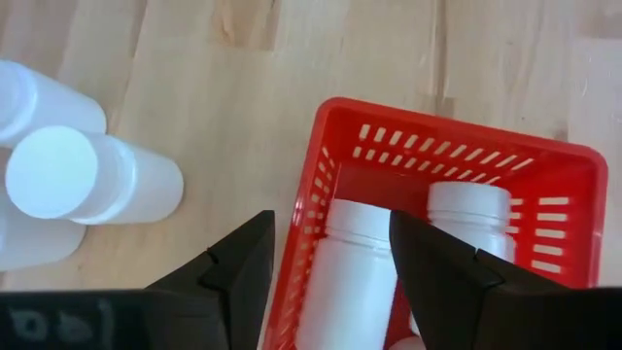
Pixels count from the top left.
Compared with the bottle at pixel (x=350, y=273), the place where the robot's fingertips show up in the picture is higher.
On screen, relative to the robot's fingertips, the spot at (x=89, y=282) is lower.
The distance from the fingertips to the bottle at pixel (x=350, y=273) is 4 cm.
